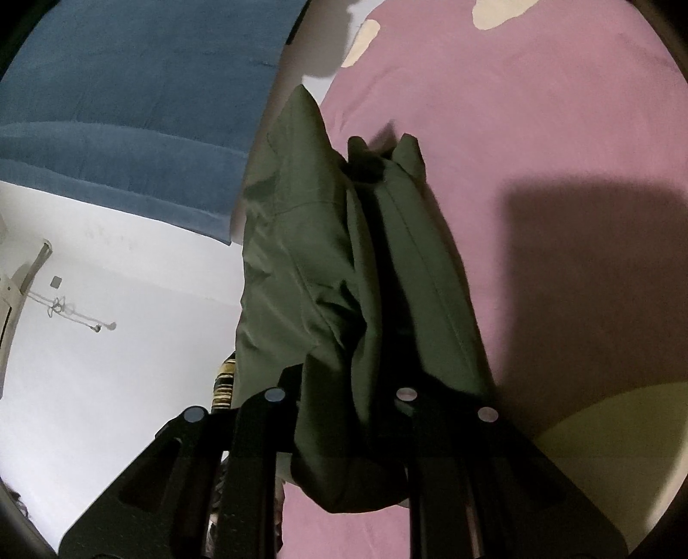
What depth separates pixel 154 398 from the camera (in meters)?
1.021

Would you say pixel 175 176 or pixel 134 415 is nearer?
pixel 175 176

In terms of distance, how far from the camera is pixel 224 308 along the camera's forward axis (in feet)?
4.788

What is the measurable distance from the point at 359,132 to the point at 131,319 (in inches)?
60.23

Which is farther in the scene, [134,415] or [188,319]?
[188,319]

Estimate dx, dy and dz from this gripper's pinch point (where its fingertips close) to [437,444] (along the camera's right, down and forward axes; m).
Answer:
(0.025, 0.010, -0.067)

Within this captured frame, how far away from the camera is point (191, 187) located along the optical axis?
0.698m

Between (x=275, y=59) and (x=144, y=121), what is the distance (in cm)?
40.6

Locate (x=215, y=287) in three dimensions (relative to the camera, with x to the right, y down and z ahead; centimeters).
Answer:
(-70.6, 4.5, 132.6)

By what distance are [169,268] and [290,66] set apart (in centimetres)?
112.9

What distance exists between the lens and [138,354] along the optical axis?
1.073 m

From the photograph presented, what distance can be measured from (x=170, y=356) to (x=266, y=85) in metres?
1.351

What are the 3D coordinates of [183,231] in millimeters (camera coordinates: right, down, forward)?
(-699, -207, 985)

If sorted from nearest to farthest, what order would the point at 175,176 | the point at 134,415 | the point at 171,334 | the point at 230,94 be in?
1. the point at 230,94
2. the point at 175,176
3. the point at 134,415
4. the point at 171,334

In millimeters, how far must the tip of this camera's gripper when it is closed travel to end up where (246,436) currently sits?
73

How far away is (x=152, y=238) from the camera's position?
3.253 ft

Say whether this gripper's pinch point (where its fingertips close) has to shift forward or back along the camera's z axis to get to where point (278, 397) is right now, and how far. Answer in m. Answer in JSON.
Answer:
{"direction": "back", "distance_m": 0.045}

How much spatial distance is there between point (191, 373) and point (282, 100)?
4.397ft

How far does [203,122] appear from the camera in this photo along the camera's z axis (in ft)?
1.795

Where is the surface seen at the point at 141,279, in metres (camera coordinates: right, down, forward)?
(-1.189, 0.000, 1.217)

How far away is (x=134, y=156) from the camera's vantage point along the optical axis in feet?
1.840

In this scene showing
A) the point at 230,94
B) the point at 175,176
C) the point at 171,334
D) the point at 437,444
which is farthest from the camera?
the point at 171,334

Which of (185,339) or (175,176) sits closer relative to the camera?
(175,176)

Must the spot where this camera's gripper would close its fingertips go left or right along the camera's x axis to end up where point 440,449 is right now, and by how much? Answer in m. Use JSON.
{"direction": "right", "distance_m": 0.025}

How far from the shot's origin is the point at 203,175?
26.61 inches

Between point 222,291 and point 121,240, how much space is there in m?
0.639

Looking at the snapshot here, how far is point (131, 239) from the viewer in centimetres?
97.7
